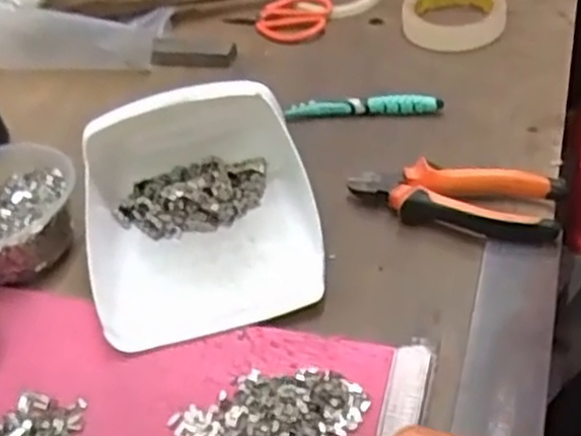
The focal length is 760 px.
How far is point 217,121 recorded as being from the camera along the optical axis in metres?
0.59

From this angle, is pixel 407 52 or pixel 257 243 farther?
pixel 407 52

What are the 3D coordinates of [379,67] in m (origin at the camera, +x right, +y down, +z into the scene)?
(0.086, -0.144, 0.719)

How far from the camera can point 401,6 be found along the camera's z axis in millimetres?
738

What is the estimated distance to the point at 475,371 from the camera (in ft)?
1.46

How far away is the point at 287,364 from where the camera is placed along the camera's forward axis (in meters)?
0.46

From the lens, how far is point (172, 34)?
2.504 ft

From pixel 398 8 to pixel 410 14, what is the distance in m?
0.03

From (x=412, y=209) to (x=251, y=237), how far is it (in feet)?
0.38

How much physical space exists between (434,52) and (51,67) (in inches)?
15.13

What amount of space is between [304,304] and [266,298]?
0.03 metres

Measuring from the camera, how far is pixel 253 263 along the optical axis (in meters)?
0.52

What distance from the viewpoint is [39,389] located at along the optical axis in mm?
469

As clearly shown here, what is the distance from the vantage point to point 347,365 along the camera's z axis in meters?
0.45

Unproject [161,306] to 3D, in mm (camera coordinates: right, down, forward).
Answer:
(-85, 59, 507)

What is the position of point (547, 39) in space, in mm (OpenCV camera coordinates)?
(239, -167, 692)

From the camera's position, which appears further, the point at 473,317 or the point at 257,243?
the point at 257,243

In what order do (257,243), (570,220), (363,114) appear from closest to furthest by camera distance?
(257,243), (363,114), (570,220)

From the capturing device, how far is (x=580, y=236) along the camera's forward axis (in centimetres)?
142.0

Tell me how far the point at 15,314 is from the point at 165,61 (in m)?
0.32

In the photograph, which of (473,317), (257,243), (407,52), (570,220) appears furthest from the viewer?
(570,220)

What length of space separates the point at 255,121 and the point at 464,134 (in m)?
0.17

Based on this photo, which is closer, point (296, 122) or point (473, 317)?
point (473, 317)
